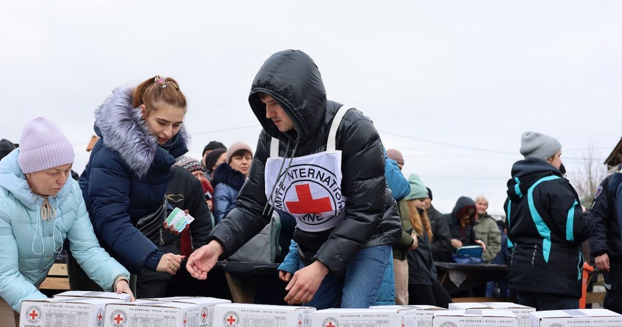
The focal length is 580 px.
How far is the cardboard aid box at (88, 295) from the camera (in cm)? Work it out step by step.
Opposite edges: (55, 295), (130, 298)
Physical size: about 32.3 cm
Size in pixels = sqrt((130 - 55)^2 + (298 - 295)^2) = 75 px
Distance = focal length * physical size / size in pixels = 580 * 32.3 / 75 = 249.8 cm
